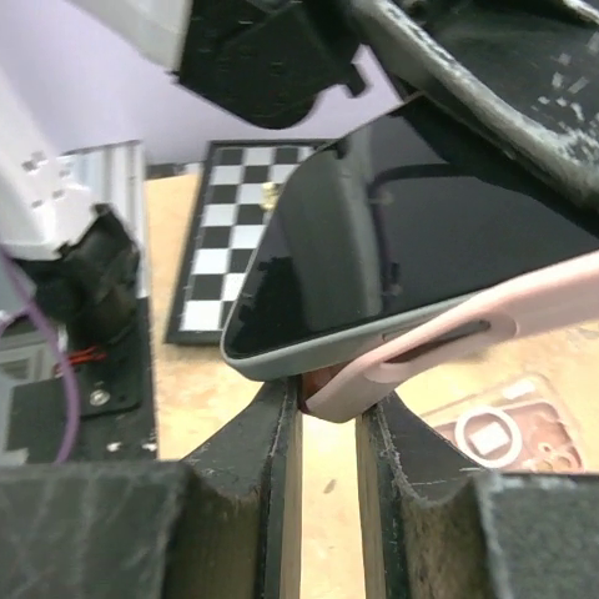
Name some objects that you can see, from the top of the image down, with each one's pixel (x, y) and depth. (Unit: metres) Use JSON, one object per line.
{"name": "black and white checkerboard", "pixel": [228, 216], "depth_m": 0.622}
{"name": "clear phone case", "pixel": [521, 423], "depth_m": 0.489}

